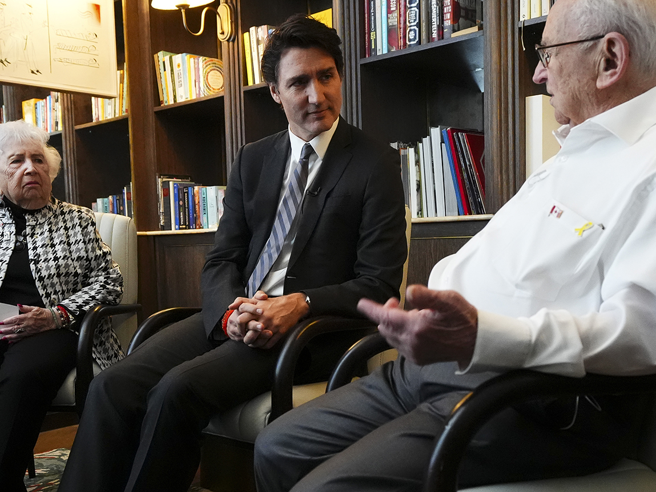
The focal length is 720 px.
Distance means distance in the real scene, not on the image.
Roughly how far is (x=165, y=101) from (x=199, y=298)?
3.18 ft

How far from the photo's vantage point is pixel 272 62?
6.43 feet

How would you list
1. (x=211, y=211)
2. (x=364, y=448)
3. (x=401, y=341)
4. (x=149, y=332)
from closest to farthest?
(x=401, y=341), (x=364, y=448), (x=149, y=332), (x=211, y=211)

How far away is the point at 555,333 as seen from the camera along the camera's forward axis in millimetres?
897

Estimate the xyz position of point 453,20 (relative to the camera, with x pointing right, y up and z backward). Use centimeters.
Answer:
(42, 75, -240)

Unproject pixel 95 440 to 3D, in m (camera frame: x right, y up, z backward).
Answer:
(-0.52, -0.44, -1.59)

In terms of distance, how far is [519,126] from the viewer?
7.32ft

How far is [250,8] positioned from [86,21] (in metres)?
0.78

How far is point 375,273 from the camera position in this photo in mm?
1755

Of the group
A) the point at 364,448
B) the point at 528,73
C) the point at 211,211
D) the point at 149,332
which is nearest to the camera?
the point at 364,448

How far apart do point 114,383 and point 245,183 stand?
0.65 metres

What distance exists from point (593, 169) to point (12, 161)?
1873 mm

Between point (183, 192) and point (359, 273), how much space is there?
1.81 metres

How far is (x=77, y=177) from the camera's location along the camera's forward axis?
363cm

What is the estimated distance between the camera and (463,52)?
247cm

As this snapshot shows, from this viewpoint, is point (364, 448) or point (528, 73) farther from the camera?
point (528, 73)

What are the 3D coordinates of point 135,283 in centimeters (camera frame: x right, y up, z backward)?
(-68, -13, -252)

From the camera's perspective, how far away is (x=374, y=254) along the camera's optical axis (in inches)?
69.9

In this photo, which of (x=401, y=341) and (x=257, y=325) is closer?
(x=401, y=341)

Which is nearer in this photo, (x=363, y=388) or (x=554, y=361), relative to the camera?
(x=554, y=361)

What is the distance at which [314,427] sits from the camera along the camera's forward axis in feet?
4.05

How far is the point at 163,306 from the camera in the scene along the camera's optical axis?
3.55m

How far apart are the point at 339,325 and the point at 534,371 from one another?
29.8 inches
